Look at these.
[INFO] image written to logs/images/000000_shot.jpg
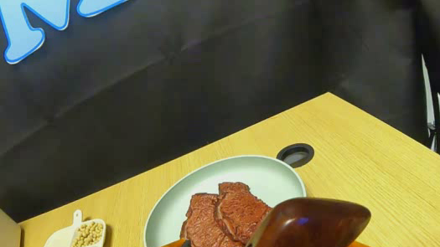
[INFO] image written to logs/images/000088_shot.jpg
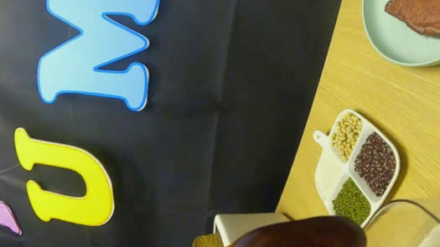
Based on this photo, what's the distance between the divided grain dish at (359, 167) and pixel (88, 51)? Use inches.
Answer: About 23.8 in.
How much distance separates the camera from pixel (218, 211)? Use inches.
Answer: About 28.3 in.
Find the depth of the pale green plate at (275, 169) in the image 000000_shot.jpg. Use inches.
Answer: About 12.7 in.
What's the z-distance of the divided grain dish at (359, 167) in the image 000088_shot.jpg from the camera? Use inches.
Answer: About 12.5 in.
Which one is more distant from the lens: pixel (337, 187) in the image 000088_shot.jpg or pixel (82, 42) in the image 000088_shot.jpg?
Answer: Pixel (82, 42) in the image 000088_shot.jpg.
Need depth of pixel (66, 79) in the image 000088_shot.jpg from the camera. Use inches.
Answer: About 23.0 in.
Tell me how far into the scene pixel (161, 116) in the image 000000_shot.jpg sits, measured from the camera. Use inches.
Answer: About 22.9 in.
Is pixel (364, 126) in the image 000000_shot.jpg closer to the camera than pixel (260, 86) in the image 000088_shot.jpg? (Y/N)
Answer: Y.
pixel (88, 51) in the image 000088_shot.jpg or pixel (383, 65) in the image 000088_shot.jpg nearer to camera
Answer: Pixel (383, 65) in the image 000088_shot.jpg.
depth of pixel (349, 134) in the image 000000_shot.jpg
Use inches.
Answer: About 14.2 in.
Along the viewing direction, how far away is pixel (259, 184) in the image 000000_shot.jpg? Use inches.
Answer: About 12.8 in.
